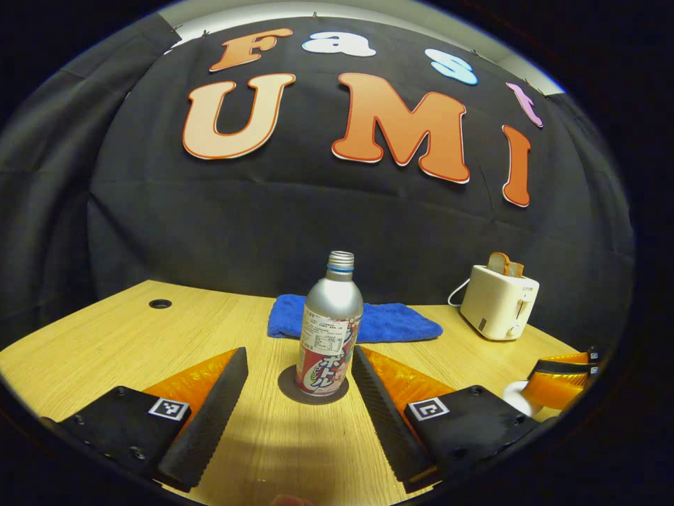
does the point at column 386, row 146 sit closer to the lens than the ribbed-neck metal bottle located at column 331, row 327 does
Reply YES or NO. NO
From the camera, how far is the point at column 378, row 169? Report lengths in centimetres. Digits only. 43.4
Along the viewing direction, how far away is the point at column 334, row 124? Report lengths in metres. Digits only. 0.406
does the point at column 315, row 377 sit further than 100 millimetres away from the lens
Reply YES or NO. YES
